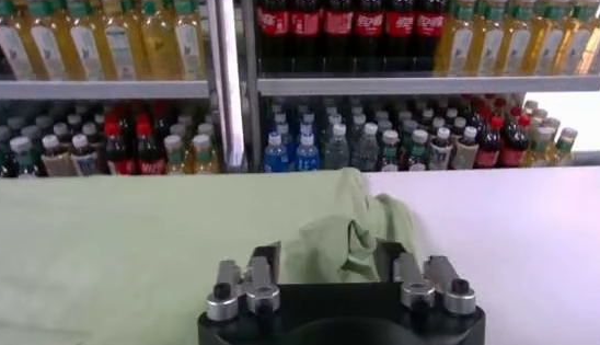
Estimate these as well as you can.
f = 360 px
Question: Give me the depth of point 295,118.
Answer: About 105.7 centimeters

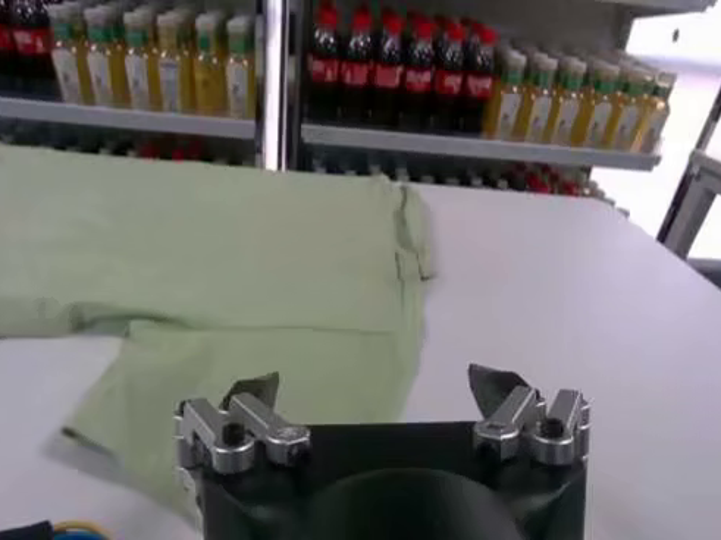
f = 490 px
Question: Give me the depth of point 455,292.
Answer: About 42.4 centimeters

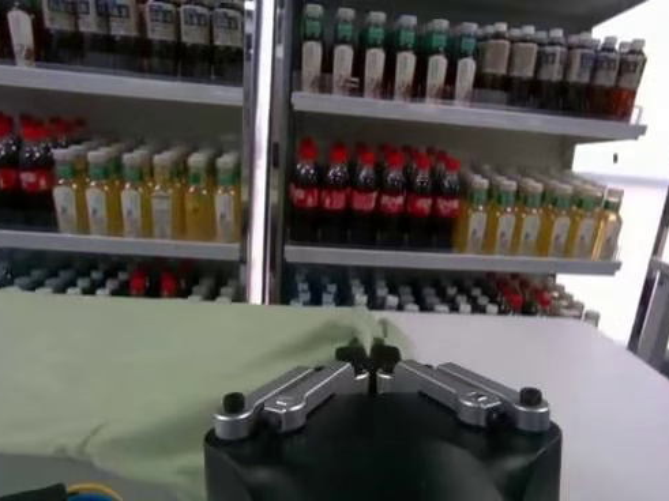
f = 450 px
Question: Give me the depth of point 459,262.
Answer: About 111.4 centimeters

